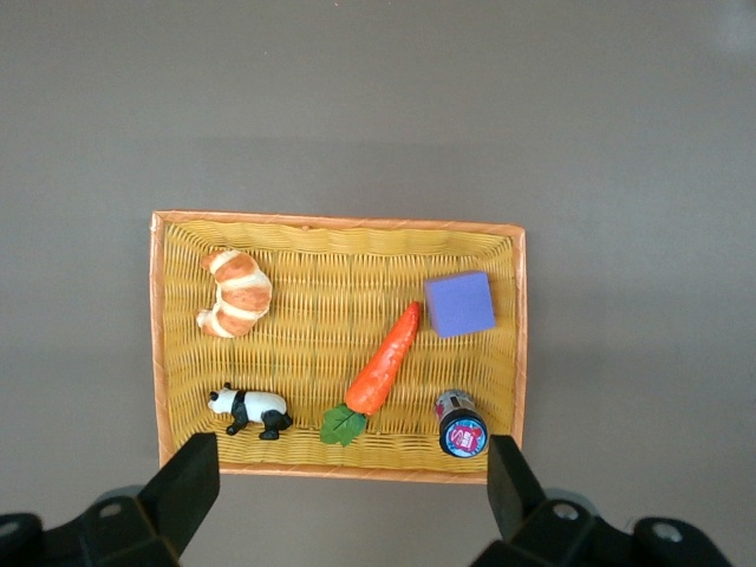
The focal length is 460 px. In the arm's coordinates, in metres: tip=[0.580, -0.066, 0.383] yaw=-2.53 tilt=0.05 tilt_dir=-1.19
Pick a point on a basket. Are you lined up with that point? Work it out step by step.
Basket: pixel (345, 277)
Spot straight below the gripper: (370, 328)
Error right in the picture: about -0.028 m
Error up in the picture: about 0.061 m
Picture right, in the arm's axes = (cos(yaw), sin(yaw)) = (cos(-2.53), sin(-2.53)) = (-0.819, -0.574)
Picture up, in the arm's axes = (-sin(yaw), cos(yaw)) = (0.574, -0.819)
Move = error right * picture right + error up * picture up = -0.028 * (-0.819, -0.574) + 0.061 * (0.574, -0.819) = (0.058, -0.034) m
Goal = tip + move = (0.580, -0.066) + (0.058, -0.034) = (0.638, -0.100) m
Distance to move = sqrt(0.058^2 + (-0.034)^2) = 0.067 m
Lined up (within 0.02 m)? 0.067 >= 0.02, so no
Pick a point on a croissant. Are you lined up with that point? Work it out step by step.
Croissant: pixel (242, 294)
Spot straight below the gripper: (370, 328)
Error right in the picture: about -0.134 m
Error up in the picture: about 0.045 m
Picture right, in the arm's axes = (cos(yaw), sin(yaw)) = (cos(-2.53), sin(-2.53)) = (-0.819, -0.574)
Picture up, in the arm's axes = (-sin(yaw), cos(yaw)) = (0.574, -0.819)
Move = error right * picture right + error up * picture up = -0.134 * (-0.819, -0.574) + 0.045 * (0.574, -0.819) = (0.136, 0.040) m
Goal = tip + move = (0.580, -0.066) + (0.136, 0.040) = (0.716, -0.026) m
Distance to move = sqrt(0.136^2 + 0.040^2) = 0.142 m
Lined up (within 0.02 m)? 0.142 >= 0.02, so no
